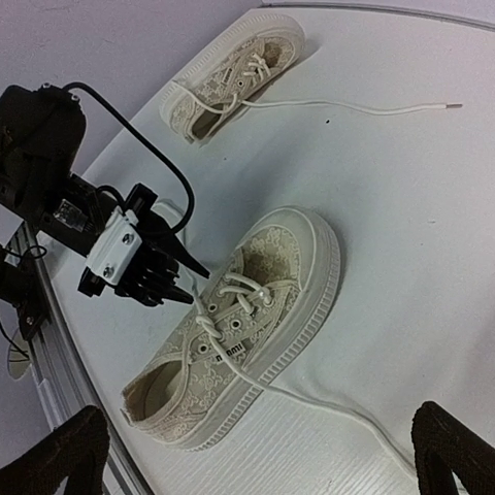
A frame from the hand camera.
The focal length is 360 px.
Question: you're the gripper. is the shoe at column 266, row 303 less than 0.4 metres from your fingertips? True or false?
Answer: True

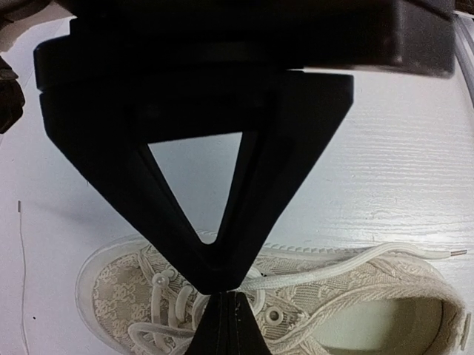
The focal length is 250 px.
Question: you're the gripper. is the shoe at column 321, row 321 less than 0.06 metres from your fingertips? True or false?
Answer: True

